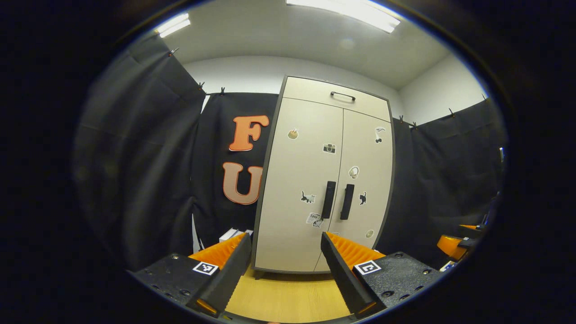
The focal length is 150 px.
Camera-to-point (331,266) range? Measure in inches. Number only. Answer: 3.7
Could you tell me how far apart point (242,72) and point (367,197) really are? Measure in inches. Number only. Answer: 74.1
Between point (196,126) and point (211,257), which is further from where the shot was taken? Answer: point (196,126)
